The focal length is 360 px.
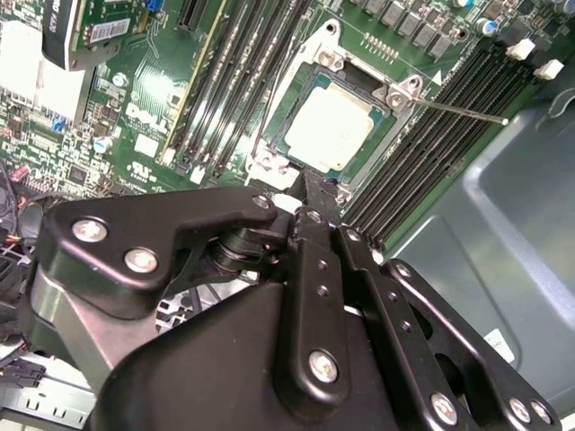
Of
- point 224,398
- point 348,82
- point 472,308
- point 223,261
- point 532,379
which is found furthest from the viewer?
point 348,82

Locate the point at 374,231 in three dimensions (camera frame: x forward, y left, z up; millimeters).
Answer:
(252, -62, -12)

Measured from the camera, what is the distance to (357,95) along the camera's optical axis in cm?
20.2

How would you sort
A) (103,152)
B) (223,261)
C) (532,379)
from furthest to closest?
(103,152)
(532,379)
(223,261)

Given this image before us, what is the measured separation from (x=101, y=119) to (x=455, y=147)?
0.725ft

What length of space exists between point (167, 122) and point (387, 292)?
7.00 inches

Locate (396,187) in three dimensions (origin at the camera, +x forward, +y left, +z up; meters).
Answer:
(0.234, -0.073, 0.017)

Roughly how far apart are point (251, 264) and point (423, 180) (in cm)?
16.1

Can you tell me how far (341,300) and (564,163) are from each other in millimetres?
156

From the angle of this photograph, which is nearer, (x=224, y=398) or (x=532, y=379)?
(x=224, y=398)

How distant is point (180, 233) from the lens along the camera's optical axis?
83 mm

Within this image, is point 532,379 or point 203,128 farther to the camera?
point 203,128

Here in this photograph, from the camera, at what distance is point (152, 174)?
240 mm

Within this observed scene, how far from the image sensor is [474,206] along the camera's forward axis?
0.684 ft

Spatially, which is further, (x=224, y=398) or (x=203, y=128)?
(x=203, y=128)

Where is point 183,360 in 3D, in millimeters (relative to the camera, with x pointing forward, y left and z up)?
(58, 17, -24)

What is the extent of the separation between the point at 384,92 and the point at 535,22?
3.19 inches

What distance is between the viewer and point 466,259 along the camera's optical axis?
19.6 cm

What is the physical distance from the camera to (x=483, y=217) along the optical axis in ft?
0.651

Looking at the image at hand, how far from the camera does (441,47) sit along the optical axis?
18.4cm

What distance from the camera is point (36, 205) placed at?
25.3 cm

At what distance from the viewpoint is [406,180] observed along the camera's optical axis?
0.234 m

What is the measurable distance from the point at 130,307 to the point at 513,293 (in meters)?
0.164
